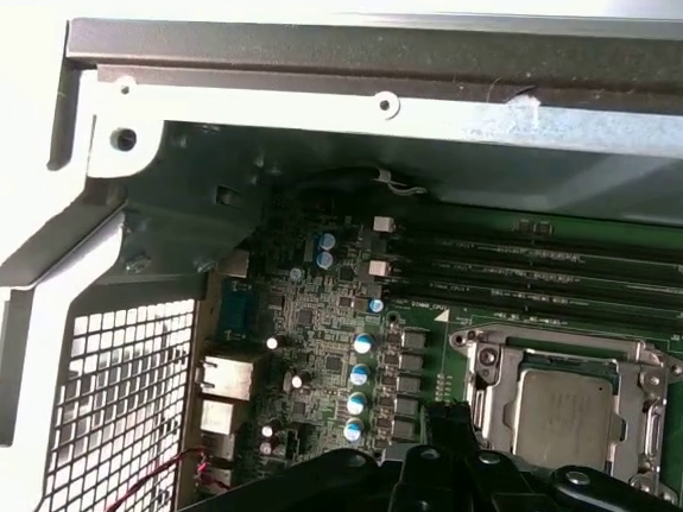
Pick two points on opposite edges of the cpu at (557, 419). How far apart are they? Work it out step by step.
Physical size ≈ 4.4 cm
Endpoints: (512, 416), (617, 425)
Apparent size = sqrt((617 - 512)^2 + (425 - 416)^2) = 105 px
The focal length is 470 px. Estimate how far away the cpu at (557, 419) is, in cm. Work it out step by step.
Distance from the camera = focal length * physical size / apparent size = 470 * 4.4 / 105 = 19.7 cm
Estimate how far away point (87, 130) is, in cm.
9.3
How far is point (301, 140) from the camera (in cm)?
15.4
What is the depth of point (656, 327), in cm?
20.5
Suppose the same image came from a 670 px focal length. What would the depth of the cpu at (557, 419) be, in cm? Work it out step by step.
Distance from the camera = focal length * physical size / apparent size = 670 * 4.4 / 105 = 28.1 cm
